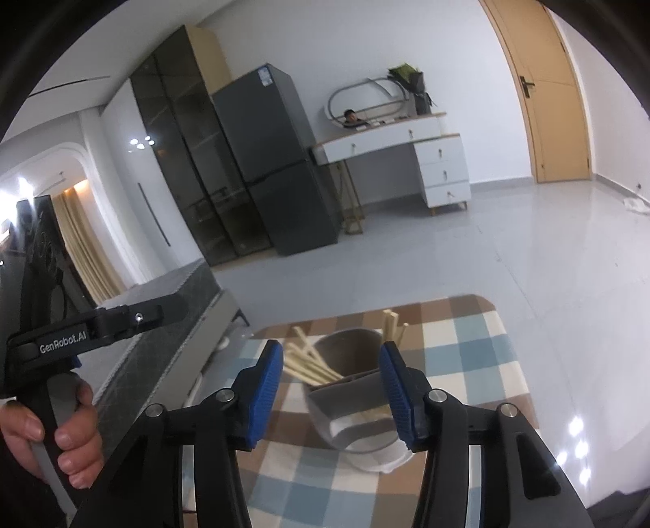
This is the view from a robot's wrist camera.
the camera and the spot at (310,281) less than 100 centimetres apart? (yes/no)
No

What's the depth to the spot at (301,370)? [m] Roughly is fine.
The spot at (301,370) sits about 0.25 metres away.

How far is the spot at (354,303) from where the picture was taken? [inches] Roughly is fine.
Close to 47 inches.

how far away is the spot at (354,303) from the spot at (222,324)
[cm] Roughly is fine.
Best guess: 64 centimetres.

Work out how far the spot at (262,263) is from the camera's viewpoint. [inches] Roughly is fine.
I'd say 79 inches.

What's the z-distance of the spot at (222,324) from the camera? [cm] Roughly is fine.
It's roughly 111 centimetres from the lens.

